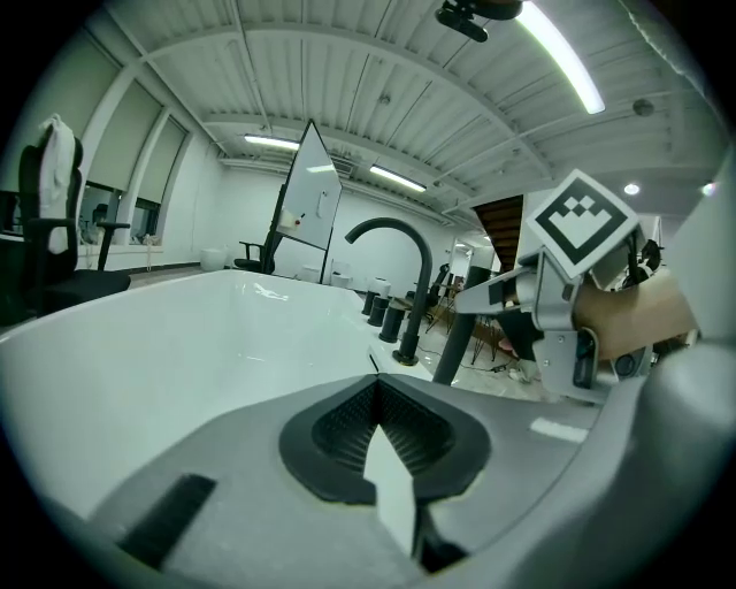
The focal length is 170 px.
### In this picture, how far from the camera is the spot at pixel (405,266)? A rough figure will do.
approximately 4.6 metres

### In this picture, how far from the camera is the spot at pixel (487,367)? A rough figure will do.
approximately 1.6 metres

### In this picture, how far from the camera is the spot at pixel (230,220)? A rough figure will do.
approximately 3.2 metres

### In this picture, how far from the camera is the spot at pixel (407,131)? A rough figure will do.
approximately 2.1 metres

### In this picture, how far from the camera is the spot at pixel (261,255)? A rough figure will do.
approximately 2.3 metres

### In this picture, how far from the camera is the spot at pixel (311,314)? A rough figure will do.
approximately 0.9 metres

### Depth of the spot at pixel (427,189) from the viewer? A rough figure will do.
approximately 3.6 metres

